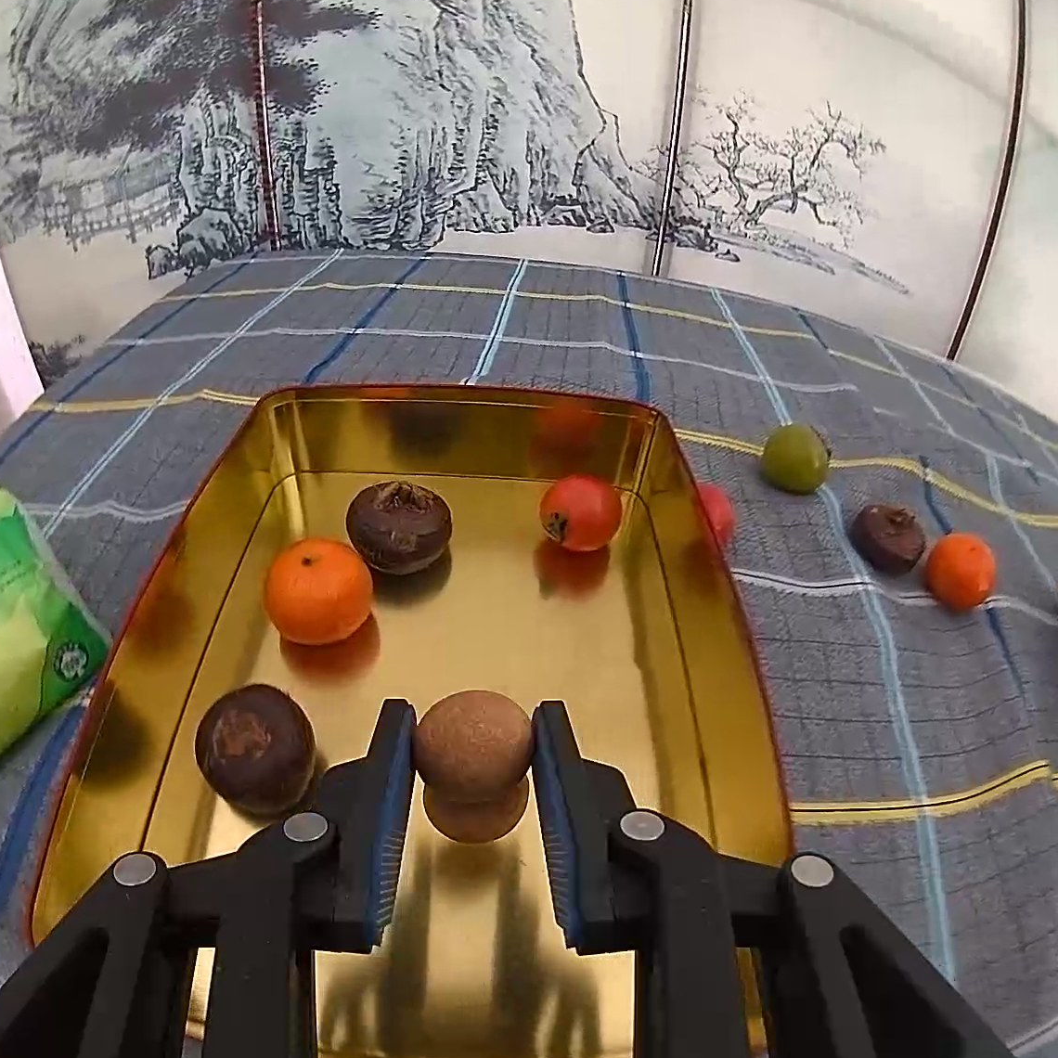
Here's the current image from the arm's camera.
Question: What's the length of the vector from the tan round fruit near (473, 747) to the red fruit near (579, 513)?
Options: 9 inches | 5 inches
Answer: 5 inches

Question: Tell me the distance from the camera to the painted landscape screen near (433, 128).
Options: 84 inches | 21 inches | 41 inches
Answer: 21 inches

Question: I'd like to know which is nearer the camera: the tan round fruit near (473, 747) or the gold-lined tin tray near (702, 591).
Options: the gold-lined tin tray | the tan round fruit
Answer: the tan round fruit

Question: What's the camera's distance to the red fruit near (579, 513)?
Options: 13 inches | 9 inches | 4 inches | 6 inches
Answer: 9 inches

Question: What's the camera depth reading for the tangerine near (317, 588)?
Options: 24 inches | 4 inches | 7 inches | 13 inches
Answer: 7 inches

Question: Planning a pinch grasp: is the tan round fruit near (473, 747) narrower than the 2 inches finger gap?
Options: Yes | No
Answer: Yes

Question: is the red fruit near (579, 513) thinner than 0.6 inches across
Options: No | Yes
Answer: No

